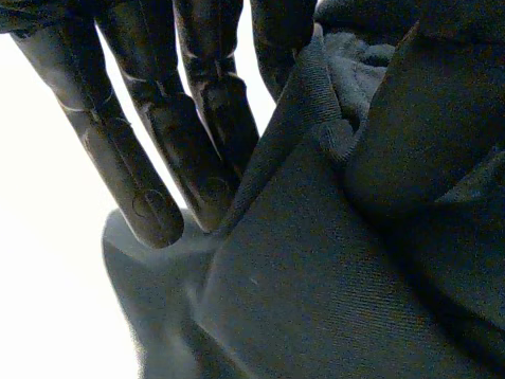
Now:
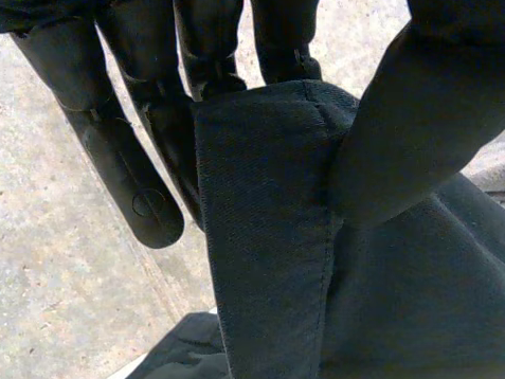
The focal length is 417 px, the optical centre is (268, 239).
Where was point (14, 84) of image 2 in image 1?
out of view
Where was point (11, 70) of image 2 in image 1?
out of view
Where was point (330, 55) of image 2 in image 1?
out of view
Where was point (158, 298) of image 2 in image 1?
out of view
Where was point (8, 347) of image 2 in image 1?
out of view
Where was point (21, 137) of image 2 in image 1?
out of view
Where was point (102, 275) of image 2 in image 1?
out of view
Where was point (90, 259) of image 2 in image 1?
out of view
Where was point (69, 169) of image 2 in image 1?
out of view
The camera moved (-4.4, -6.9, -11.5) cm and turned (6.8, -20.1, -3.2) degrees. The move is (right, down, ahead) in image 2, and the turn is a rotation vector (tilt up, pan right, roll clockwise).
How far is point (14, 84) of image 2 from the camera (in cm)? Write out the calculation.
Match in image 1: out of view, so can't triangulate
Depth ≈ 58.1 cm
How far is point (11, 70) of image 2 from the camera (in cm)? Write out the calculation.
Match in image 1: out of view, so can't triangulate
Depth ≈ 57.9 cm
